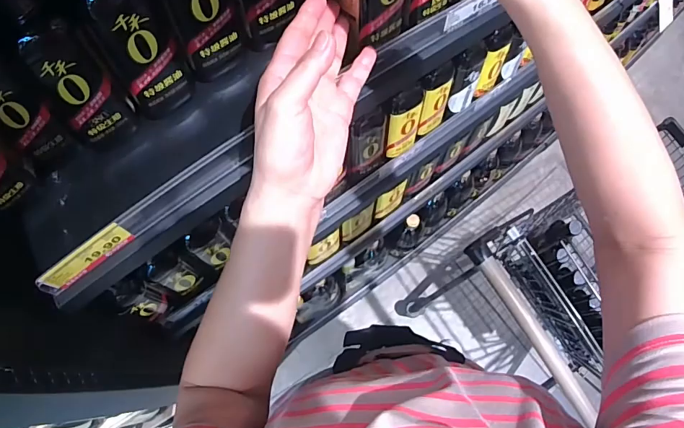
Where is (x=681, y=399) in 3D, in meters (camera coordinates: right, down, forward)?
(0.182, 0.104, 0.171)

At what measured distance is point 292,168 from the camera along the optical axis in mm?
292

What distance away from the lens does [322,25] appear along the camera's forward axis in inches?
13.07

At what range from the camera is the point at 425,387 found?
0.312 m

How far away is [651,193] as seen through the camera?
23.6 centimetres

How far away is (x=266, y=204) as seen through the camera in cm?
30.8

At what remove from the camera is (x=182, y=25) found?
0.331m

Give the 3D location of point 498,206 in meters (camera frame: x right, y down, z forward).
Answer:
(0.565, -0.021, 1.538)

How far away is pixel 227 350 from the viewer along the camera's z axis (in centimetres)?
34.6

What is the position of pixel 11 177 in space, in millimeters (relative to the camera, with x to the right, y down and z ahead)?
(-309, -28, 330)

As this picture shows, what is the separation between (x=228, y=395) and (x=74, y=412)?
0.249 m

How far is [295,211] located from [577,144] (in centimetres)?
19.8

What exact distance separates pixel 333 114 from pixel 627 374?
271mm

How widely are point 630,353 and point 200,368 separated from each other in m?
0.330

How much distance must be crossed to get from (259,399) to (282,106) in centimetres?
25.7

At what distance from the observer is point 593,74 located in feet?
0.727

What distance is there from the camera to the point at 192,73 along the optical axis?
39.0 cm
